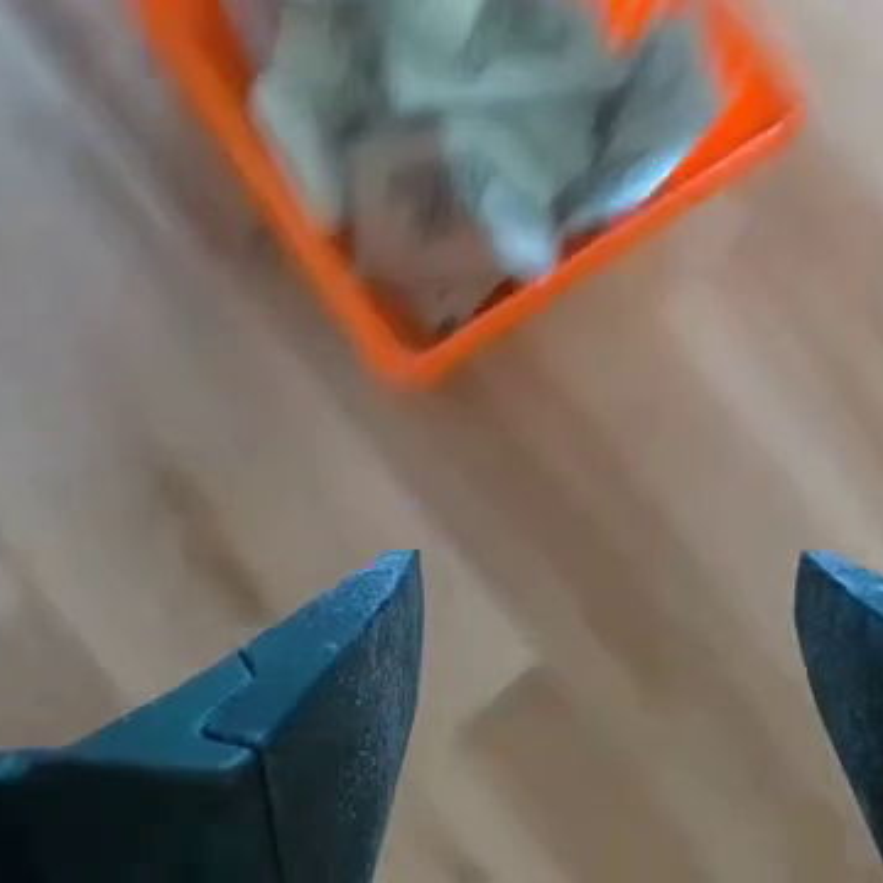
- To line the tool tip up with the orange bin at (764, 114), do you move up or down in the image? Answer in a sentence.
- Per the wrist feed, pointing the jaws at the orange bin needs a move up.
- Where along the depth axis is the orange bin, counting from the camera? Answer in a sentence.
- Relative to the camera, the orange bin sits at a depth of 7.1 inches.
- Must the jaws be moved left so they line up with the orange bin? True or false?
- False.
